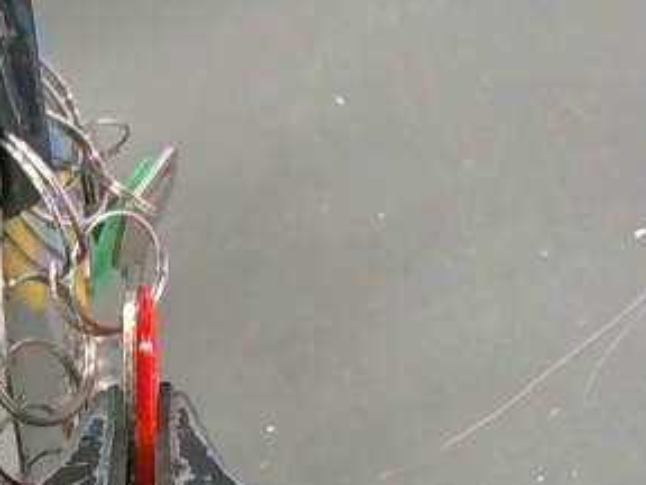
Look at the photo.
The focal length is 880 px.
### Quick one: point <481, 459> nearer the lens than point <539, 1>? Yes or no?
Yes

### Compute the depth of point <501, 270> in camera coordinates. (Unit: millimeters)
Somewhere near 437 millimeters.

### What's the z-distance of point <144, 5> from the camera? (Unit: millimeters)
Looks like 446 millimeters.

### Tell me how far into the scene point <519, 120> sits, measured from the camera. (Unit: millimeters)
It's roughly 471 millimeters from the lens.

